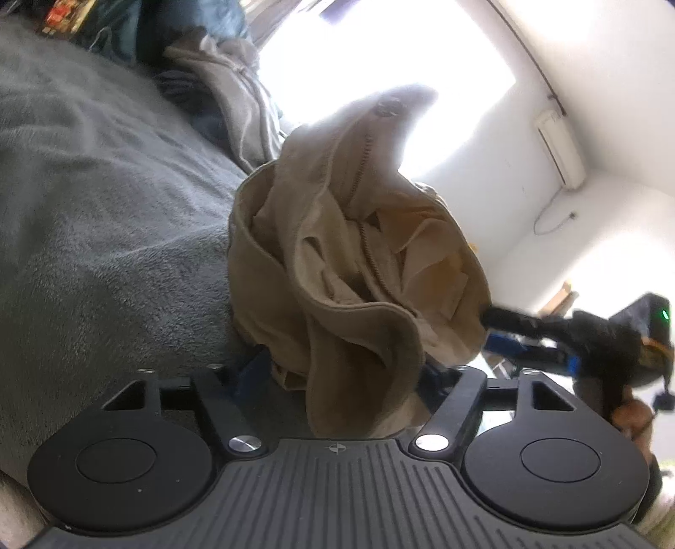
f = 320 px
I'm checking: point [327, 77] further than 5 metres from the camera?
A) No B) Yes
A
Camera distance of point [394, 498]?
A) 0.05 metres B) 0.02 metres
A
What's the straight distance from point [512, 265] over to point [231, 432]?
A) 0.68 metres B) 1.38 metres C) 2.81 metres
C
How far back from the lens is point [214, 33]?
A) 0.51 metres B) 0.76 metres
A
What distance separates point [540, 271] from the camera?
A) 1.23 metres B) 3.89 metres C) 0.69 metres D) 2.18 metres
D
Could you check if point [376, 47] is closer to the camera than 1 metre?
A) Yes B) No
B
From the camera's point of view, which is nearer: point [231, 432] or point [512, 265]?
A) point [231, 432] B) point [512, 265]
A
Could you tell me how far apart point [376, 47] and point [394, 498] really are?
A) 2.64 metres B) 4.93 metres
A
